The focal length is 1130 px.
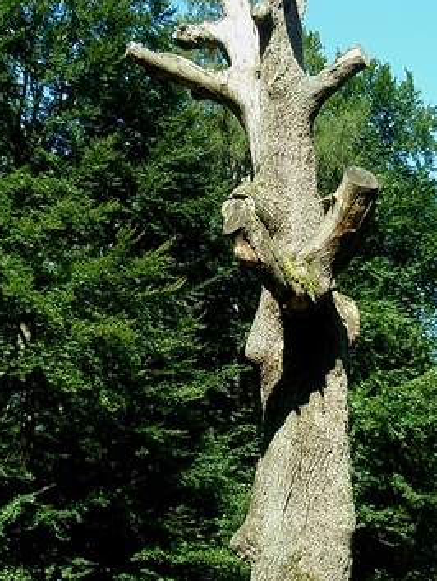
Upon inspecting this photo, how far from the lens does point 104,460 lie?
76.5 feet

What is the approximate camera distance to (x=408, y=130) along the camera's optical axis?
31.9 meters

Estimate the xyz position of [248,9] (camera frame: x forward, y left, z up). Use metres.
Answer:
(12.16, -0.33, 3.03)

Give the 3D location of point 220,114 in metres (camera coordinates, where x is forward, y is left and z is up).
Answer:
(27.77, -0.06, 4.32)

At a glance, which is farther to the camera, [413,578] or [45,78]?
[413,578]

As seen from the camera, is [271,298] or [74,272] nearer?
[271,298]

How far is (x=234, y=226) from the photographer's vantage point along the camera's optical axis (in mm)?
8956

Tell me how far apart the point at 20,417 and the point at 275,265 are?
14.7 metres

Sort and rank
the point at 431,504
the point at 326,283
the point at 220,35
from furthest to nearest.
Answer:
1. the point at 431,504
2. the point at 220,35
3. the point at 326,283

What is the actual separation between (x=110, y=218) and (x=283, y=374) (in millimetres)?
15548

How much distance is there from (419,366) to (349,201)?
2014 centimetres

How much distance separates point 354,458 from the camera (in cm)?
2688

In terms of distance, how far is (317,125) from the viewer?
2742cm

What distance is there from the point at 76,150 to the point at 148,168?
1656 millimetres

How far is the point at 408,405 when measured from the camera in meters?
26.8

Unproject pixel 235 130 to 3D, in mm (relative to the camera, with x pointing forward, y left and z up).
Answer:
(27414, -421, 3870)

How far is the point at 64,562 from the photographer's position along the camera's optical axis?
886 inches

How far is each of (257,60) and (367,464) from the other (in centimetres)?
1684

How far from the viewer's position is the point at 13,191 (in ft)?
76.8

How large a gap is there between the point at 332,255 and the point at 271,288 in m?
0.68

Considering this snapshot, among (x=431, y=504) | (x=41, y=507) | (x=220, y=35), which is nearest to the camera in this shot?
(x=220, y=35)

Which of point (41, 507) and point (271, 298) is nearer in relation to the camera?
point (271, 298)

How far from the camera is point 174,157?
2552 cm
